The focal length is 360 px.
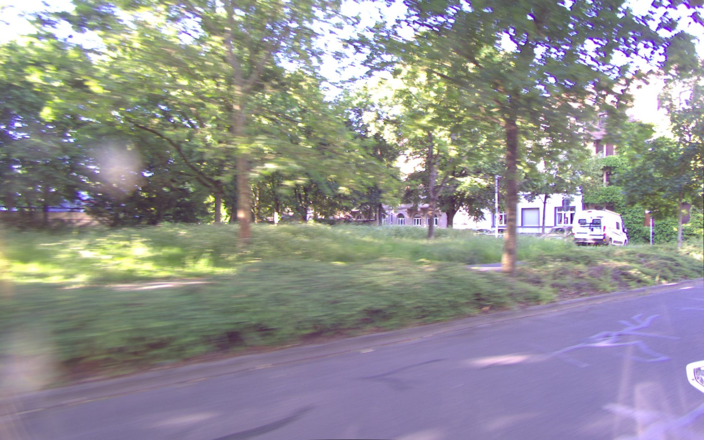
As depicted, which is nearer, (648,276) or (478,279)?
(478,279)

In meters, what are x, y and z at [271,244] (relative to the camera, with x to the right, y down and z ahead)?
(-2.54, 0.63, 11.05)

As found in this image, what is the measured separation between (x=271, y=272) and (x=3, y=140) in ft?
74.3

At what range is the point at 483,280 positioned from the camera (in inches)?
265

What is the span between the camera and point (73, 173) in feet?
68.7

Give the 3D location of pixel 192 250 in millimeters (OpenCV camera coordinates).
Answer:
(-4809, 805, 10684)

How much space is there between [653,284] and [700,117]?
7.27 metres

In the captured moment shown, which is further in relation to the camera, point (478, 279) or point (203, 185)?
point (203, 185)

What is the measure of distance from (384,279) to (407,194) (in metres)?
31.5

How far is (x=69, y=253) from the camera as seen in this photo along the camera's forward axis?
902 centimetres

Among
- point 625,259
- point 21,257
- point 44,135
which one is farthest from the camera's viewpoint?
point 44,135

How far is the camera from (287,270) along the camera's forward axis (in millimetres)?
5746

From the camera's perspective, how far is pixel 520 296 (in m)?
7.02

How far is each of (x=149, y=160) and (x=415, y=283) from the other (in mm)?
22557

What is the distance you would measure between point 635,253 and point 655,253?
29.6 inches

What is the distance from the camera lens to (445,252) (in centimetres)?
1339

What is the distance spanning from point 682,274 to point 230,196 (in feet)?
79.5

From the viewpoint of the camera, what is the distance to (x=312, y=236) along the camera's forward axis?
13286 mm

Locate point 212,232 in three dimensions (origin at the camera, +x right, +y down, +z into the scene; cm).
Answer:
(-451, 30, 1142)

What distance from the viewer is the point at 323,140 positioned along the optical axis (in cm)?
1227

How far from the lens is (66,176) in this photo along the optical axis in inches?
827

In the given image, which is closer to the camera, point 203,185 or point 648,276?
point 648,276

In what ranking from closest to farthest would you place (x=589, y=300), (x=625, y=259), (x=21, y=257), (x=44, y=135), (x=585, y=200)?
(x=589, y=300) → (x=21, y=257) → (x=625, y=259) → (x=44, y=135) → (x=585, y=200)
